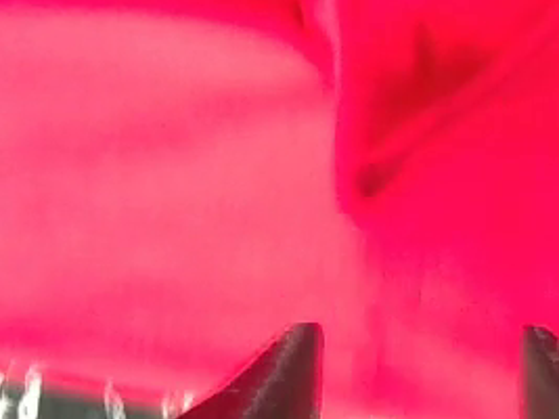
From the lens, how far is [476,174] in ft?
0.607

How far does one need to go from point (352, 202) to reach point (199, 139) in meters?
0.044

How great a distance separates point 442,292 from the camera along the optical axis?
197 mm

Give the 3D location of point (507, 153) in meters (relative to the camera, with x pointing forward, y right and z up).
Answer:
(0.180, 0.051, 0.013)

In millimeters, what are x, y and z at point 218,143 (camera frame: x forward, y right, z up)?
(214, -15, 17)

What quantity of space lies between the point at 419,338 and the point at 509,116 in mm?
61

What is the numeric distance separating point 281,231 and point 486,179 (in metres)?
0.056

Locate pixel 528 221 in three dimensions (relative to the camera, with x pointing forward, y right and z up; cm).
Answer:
(18.2, 5.7, -0.3)

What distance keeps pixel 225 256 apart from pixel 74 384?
0.075 meters

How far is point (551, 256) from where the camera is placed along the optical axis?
0.597 feet

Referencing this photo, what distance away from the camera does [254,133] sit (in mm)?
209

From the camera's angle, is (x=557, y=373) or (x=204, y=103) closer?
(x=557, y=373)

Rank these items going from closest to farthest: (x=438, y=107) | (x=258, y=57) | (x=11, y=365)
(x=438, y=107) < (x=258, y=57) < (x=11, y=365)

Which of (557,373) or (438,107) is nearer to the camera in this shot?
(557,373)

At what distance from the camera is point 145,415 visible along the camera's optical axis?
25.4 cm

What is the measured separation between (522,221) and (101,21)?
116 millimetres

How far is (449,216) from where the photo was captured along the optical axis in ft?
0.628

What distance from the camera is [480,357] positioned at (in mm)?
196

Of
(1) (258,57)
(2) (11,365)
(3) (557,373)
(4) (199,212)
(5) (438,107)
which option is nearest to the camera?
(3) (557,373)

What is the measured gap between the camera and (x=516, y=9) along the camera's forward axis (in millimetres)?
163

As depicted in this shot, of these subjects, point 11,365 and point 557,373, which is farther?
point 11,365

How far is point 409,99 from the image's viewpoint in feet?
0.593
